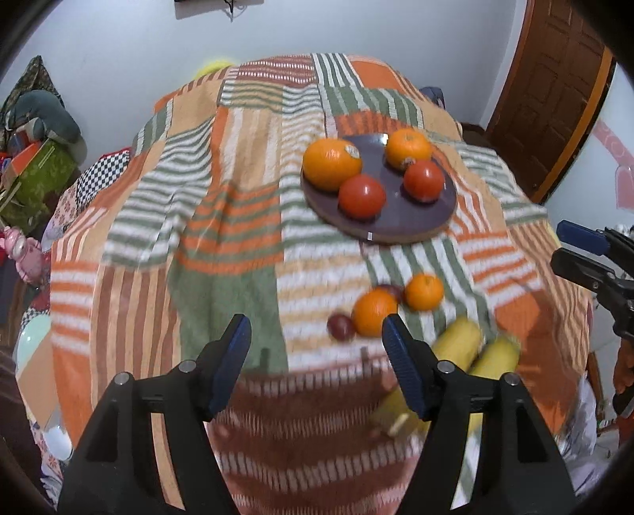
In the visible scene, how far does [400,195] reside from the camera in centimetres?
27.8

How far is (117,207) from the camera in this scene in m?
0.224

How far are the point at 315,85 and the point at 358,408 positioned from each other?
1.752 feet

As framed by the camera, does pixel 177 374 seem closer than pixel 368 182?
Yes

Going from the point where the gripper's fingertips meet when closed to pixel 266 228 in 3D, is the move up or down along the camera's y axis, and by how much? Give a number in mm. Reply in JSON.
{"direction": "up", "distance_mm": 63}

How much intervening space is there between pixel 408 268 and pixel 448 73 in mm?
1815

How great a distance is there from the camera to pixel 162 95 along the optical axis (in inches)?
33.50

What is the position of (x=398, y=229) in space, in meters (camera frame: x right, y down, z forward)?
(0.083, -0.027, 0.244)

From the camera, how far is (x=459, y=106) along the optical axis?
1.449 meters

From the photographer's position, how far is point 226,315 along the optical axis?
190mm

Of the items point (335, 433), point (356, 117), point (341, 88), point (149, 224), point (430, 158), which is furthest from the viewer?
point (341, 88)

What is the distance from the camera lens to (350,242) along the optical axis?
0.238 m

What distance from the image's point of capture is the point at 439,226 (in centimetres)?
23.5

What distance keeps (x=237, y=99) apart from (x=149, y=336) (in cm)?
39.5

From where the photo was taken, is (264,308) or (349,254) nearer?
(264,308)

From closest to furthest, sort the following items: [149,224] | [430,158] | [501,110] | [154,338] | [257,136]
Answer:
[154,338], [149,224], [430,158], [257,136], [501,110]

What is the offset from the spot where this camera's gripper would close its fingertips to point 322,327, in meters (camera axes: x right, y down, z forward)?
(0.004, 0.023, 0.058)

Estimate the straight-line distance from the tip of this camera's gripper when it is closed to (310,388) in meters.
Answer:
0.068

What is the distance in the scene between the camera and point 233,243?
0.244 metres

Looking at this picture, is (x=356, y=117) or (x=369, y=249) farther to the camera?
(x=356, y=117)

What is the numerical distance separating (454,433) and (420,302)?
0.146 m

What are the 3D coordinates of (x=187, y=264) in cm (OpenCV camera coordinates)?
(-12.5, 0.8, 20.9)

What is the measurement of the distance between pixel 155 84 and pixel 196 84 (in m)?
0.858

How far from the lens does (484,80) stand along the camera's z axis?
4.031 ft

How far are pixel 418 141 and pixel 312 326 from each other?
25.3cm

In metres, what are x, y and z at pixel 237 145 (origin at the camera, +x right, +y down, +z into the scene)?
(-0.108, -0.148, 0.291)

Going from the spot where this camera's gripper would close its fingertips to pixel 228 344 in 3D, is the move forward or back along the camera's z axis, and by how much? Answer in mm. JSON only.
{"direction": "back", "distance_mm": 43}
